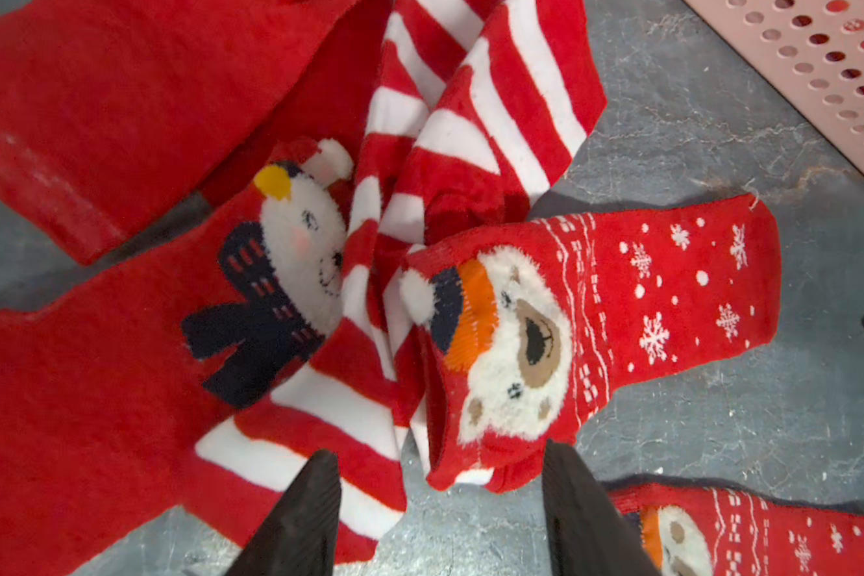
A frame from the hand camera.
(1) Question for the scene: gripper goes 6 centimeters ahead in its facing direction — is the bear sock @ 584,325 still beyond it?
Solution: Yes.
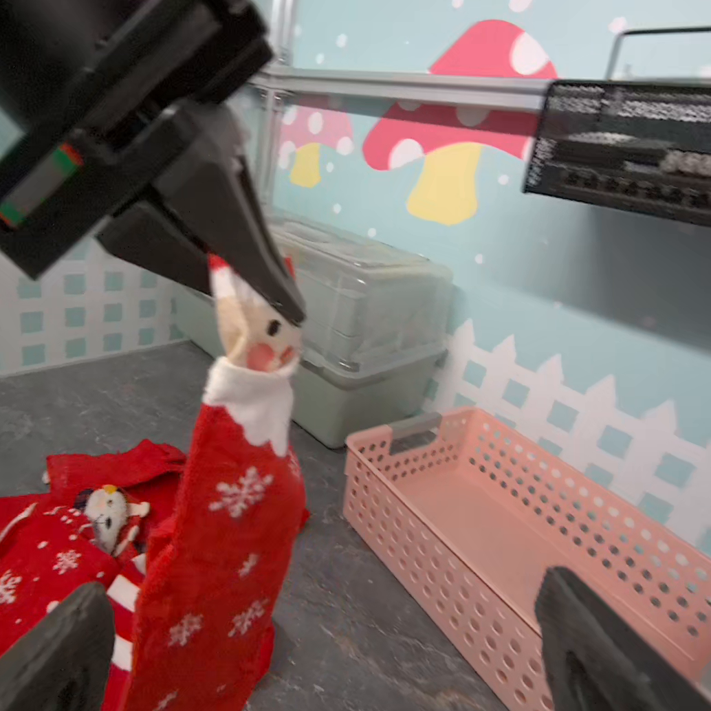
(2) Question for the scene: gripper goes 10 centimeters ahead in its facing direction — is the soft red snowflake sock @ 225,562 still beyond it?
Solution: No.
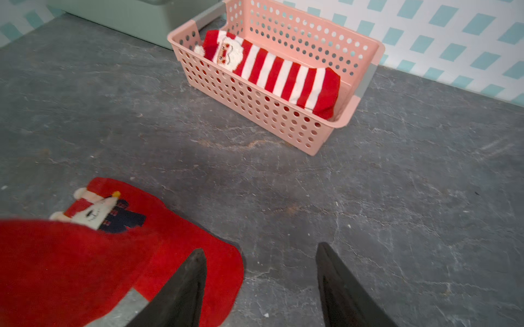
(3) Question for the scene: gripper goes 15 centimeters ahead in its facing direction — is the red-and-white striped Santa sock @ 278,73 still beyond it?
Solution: Yes.
